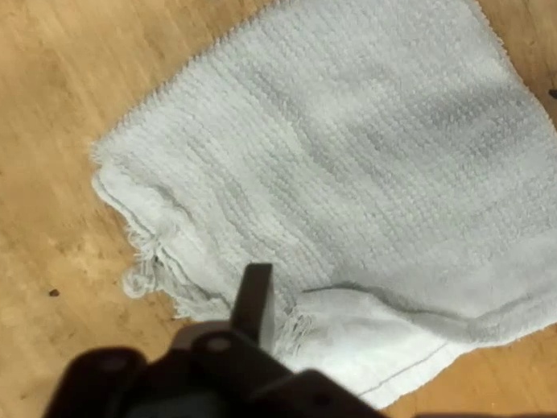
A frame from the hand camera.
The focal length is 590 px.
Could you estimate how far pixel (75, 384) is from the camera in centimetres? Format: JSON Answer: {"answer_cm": 10.5}
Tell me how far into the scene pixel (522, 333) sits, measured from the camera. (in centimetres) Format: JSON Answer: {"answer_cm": 29.8}
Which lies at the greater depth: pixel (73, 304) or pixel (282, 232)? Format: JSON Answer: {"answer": "pixel (73, 304)"}
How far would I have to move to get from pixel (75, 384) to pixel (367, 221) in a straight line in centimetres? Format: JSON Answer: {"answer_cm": 22.0}
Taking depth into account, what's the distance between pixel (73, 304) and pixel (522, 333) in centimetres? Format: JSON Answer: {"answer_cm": 25.8}
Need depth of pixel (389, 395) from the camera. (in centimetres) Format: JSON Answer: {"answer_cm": 34.4}
